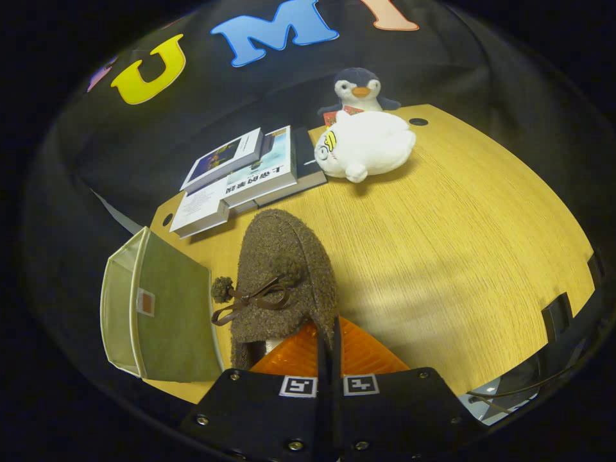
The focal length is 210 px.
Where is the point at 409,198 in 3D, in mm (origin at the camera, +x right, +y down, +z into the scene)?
(171, -66, 327)

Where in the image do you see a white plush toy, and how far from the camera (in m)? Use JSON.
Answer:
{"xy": [369, 147], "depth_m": 0.325}

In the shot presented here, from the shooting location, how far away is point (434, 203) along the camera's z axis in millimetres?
302

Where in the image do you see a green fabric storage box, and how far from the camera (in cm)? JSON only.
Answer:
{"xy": [160, 307], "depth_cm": 23.3}

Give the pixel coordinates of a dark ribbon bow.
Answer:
(253,298)

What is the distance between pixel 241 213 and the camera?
466mm

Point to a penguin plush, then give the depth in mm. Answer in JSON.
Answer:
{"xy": [359, 90], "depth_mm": 334}

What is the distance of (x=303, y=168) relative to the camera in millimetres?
423

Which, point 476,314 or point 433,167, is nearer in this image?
point 476,314

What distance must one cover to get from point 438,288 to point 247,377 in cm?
26.2

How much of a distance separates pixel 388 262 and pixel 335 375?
238 millimetres

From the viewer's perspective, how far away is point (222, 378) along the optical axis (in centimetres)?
6.1

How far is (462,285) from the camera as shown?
0.218 m

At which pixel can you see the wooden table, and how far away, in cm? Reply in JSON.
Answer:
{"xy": [459, 256], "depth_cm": 24.1}

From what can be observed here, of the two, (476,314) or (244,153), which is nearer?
(476,314)

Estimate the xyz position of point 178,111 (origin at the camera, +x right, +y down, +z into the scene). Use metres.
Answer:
(-0.479, -0.488, 0.522)

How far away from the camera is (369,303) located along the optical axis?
262 mm

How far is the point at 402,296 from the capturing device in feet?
0.816

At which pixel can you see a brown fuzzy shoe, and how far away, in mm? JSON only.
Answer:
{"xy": [282, 276], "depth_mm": 137}

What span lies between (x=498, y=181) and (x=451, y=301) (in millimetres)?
279

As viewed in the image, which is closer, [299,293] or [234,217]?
[299,293]

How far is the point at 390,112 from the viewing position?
0.529 meters

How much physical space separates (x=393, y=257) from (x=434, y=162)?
0.252m
